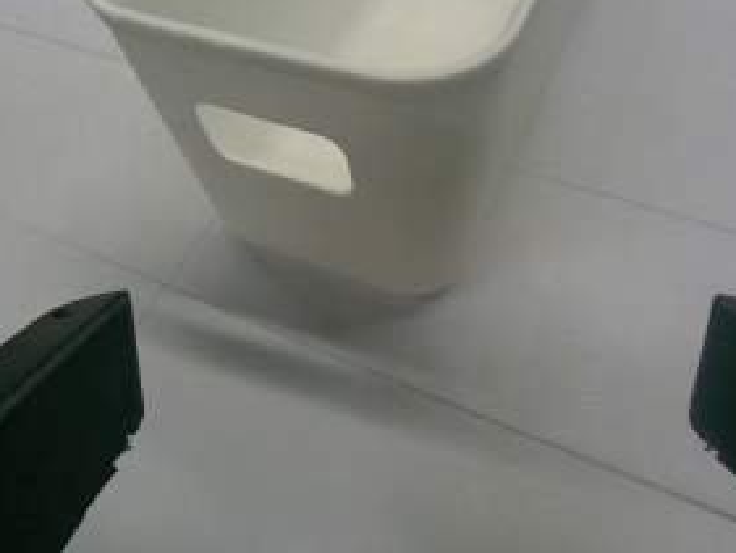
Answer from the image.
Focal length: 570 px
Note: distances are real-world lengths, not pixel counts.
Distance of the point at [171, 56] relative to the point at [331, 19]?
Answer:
Looks like 14.4 cm.
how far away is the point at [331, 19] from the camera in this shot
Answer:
Maybe 24.6 cm.
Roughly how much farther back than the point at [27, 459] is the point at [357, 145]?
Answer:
Something like 5.8 cm.
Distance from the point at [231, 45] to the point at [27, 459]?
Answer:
About 8.0 cm, straight-line.
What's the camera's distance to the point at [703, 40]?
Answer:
Around 24.4 cm.
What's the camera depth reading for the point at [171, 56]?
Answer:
The depth is 12.0 cm.
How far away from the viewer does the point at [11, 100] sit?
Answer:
Around 25.2 cm.
